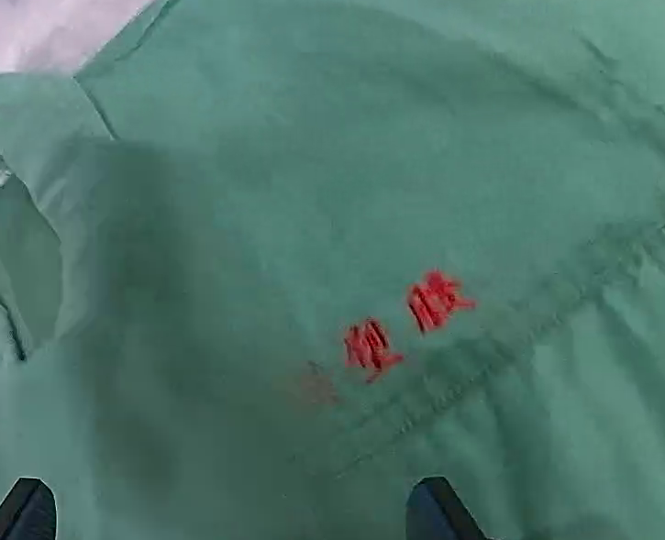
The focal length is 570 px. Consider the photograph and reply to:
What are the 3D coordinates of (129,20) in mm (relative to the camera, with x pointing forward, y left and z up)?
(202, 77, 105)

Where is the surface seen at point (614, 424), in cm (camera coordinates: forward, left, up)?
(9.2, -5.3, -2.6)

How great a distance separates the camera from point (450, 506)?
94 millimetres

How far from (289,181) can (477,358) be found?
0.216 ft

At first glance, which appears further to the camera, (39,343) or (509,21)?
(39,343)

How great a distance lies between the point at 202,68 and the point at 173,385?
0.101 m

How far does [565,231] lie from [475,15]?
5.7 cm

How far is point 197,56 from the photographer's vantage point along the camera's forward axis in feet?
0.568

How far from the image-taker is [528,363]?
0.339 feet

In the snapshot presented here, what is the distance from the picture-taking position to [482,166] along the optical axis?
0.116 meters

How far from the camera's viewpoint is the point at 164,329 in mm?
154

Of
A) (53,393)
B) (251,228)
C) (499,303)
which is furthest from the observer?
(53,393)

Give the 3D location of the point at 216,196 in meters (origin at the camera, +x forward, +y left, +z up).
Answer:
(0.154, 0.032, 0.021)

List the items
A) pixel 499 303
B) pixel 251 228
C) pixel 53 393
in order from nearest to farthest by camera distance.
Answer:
pixel 499 303, pixel 251 228, pixel 53 393

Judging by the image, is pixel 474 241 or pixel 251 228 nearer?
pixel 474 241

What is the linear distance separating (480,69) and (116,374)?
13.5 cm

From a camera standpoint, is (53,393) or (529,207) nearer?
(529,207)

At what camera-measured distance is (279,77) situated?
152mm

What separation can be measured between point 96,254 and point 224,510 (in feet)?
0.324

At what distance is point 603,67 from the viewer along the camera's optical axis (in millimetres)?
103

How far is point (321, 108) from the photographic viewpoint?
142 mm

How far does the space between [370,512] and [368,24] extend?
0.119 meters

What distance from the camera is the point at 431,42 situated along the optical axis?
0.419ft
